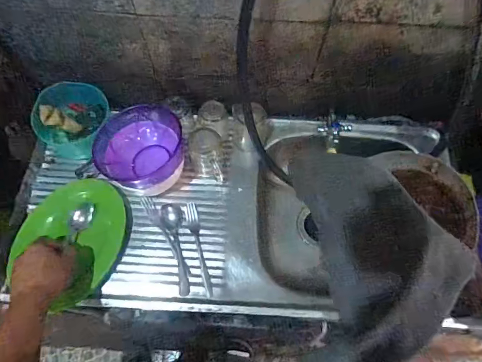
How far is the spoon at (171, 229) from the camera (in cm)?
63.7
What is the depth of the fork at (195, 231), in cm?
64.7
